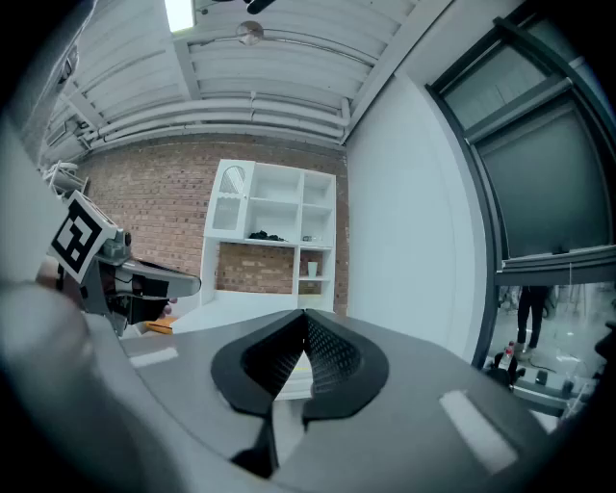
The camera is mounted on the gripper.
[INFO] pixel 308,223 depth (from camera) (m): 1.38
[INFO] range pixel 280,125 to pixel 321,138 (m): 0.49
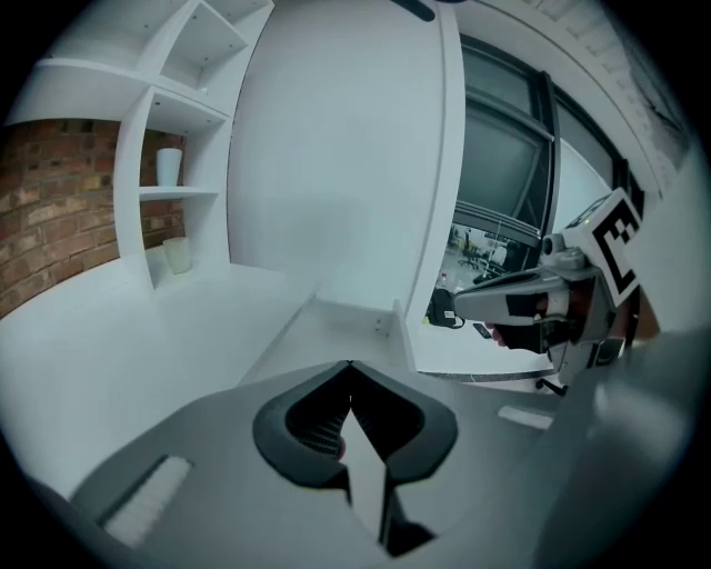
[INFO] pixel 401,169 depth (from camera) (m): 0.62
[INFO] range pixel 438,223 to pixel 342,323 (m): 0.59
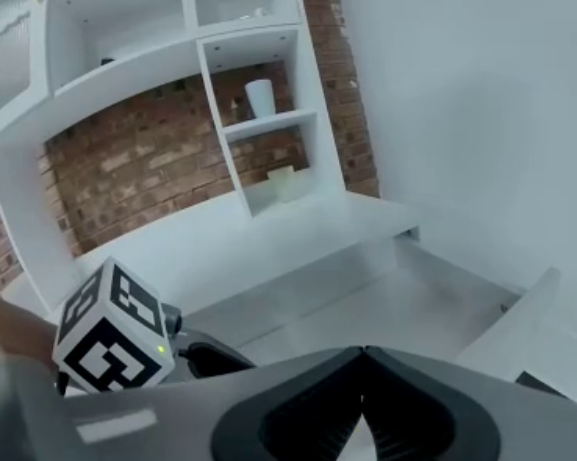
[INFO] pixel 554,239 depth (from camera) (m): 0.32
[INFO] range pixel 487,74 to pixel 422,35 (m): 0.26
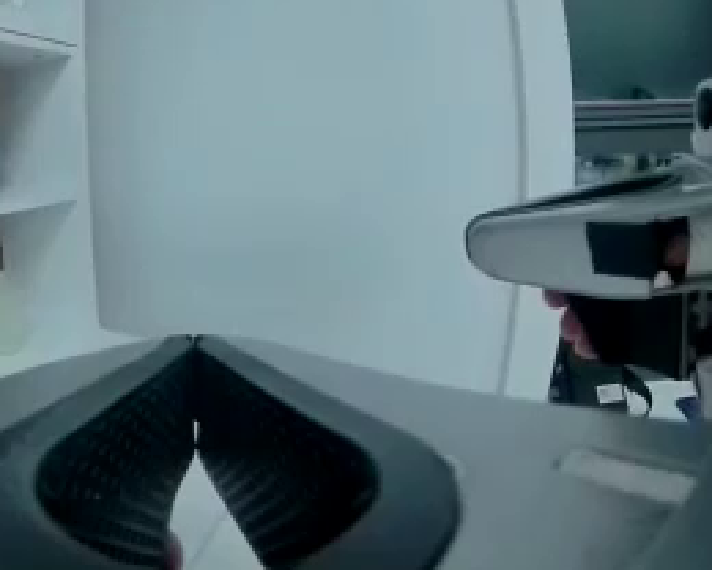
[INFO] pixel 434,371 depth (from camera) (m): 0.97
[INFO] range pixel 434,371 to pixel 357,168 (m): 0.46
